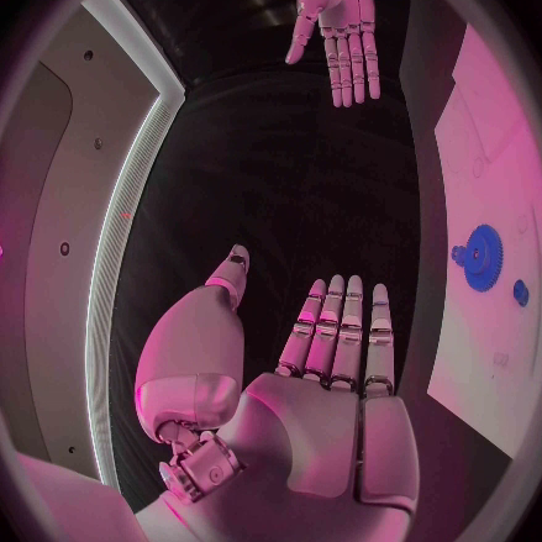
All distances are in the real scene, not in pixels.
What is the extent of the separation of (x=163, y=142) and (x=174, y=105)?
0.276 metres

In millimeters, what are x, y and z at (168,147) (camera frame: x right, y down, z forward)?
(-720, -707, 945)

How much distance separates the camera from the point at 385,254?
0.477 m

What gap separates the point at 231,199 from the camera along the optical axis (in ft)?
2.243

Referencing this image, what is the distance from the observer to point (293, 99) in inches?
26.39

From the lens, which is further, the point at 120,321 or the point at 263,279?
the point at 120,321

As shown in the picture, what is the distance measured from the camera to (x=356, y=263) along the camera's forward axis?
0.502 metres

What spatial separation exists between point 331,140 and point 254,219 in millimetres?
404

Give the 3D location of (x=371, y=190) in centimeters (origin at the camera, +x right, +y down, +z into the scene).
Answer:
(34.7, -22.6, 50.3)

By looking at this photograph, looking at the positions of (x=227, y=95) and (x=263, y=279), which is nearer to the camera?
(x=263, y=279)

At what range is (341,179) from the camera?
1.763ft

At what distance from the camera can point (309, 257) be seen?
1.779 feet

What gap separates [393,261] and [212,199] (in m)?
0.747

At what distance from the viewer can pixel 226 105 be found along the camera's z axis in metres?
0.818

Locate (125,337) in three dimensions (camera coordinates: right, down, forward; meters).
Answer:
(-0.950, 0.339, 0.816)

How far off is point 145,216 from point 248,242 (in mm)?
817

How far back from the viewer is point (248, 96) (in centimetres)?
77.1

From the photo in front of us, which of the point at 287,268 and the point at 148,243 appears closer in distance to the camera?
the point at 287,268

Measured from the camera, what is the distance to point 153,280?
781 millimetres

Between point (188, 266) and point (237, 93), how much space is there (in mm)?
882

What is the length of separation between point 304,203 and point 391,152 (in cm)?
39.5
